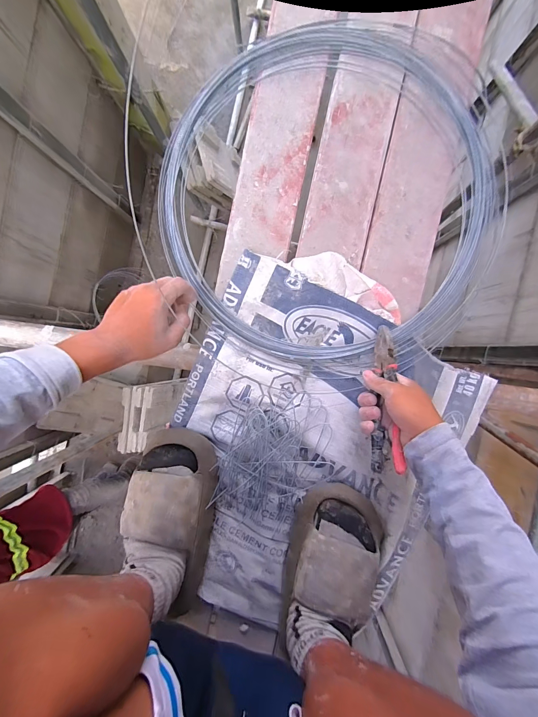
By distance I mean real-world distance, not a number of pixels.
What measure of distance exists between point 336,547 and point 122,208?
2.181 m

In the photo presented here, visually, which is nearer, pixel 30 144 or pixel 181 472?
pixel 181 472

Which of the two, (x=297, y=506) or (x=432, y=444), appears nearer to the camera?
(x=432, y=444)

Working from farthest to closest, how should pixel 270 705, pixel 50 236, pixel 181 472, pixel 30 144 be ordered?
pixel 50 236
pixel 30 144
pixel 181 472
pixel 270 705

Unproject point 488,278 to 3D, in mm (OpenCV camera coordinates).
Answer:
(1005, -363, 1415)

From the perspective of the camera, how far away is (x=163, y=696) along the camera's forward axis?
0.768 feet

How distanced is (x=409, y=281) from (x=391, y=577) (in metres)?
0.455

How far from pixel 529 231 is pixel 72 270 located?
2.163m

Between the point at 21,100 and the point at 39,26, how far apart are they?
30.2 cm

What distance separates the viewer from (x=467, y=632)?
29.9cm

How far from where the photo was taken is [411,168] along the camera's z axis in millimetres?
472

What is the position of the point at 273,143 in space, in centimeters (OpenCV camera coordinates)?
(0.7, -32.9, 47.3)

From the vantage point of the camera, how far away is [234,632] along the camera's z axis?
50.0 centimetres

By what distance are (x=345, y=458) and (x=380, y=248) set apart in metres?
0.326

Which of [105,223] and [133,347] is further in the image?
[105,223]

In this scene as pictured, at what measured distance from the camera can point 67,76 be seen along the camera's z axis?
1.378m

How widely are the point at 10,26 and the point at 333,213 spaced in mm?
1551

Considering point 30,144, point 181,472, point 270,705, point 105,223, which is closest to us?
point 270,705

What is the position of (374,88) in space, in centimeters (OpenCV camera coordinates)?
(15.9, -40.6, 46.6)

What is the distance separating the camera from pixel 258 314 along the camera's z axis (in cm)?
47.8

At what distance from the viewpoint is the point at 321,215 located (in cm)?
47.6

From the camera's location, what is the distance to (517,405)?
53.0 cm

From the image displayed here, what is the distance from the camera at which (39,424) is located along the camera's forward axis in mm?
1641
